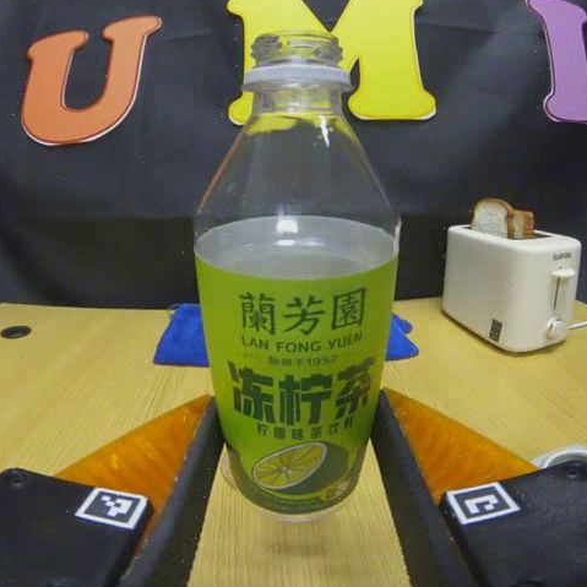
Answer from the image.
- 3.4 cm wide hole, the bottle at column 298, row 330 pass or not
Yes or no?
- no
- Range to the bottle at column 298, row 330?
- Maybe 92 mm.
